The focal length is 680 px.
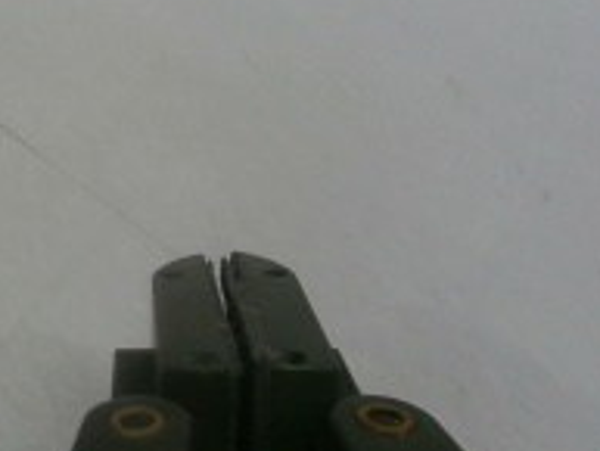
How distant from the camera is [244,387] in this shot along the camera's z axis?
8.3 centimetres

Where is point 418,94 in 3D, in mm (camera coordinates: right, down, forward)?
(31, -36, 199)

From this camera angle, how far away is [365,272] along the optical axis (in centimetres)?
17.4

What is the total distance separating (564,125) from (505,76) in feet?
0.068

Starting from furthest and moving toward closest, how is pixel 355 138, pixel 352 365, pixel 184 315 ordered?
pixel 355 138 > pixel 352 365 > pixel 184 315

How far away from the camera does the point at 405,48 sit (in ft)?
0.676

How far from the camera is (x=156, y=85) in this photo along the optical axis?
0.630 ft

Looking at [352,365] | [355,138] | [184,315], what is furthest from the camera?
[355,138]

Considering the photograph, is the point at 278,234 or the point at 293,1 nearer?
the point at 278,234

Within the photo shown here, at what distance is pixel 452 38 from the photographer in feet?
0.686

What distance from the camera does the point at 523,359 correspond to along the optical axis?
17.0cm

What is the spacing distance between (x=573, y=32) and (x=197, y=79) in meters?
0.107

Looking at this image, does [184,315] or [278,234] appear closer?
[184,315]

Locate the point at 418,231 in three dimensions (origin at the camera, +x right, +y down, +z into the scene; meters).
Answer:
(0.029, 0.002, 0.181)

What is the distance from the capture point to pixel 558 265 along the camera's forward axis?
0.181 meters

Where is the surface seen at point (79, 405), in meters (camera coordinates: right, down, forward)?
(-0.052, 0.042, 0.150)

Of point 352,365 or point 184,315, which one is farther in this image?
point 352,365

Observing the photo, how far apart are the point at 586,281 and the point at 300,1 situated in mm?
110

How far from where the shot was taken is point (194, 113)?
0.621 ft

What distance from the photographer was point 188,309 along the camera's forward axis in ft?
0.305

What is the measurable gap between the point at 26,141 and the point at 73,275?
4.4cm

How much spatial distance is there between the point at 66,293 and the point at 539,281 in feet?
0.381

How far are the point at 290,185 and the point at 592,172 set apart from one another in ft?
0.253
